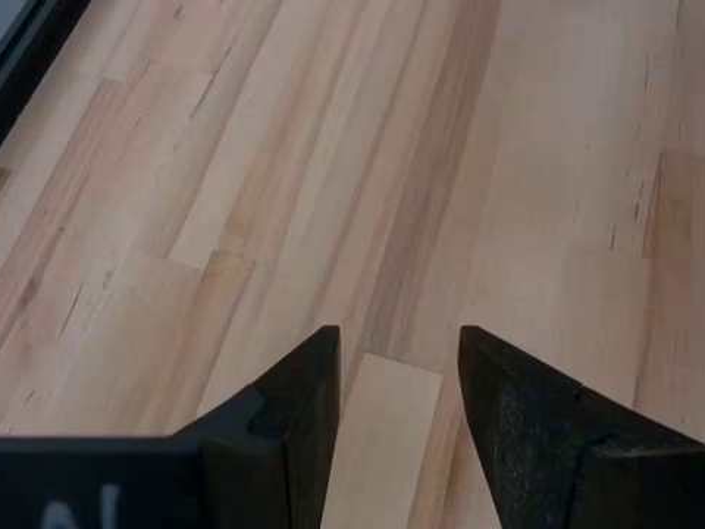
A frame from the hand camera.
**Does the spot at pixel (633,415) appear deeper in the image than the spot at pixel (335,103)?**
No.

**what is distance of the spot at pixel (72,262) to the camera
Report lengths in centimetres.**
27.1

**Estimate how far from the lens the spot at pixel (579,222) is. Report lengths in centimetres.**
26.3

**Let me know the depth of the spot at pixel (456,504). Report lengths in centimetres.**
21.9

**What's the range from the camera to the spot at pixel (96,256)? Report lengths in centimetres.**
27.2

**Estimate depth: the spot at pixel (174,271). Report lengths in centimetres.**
26.7

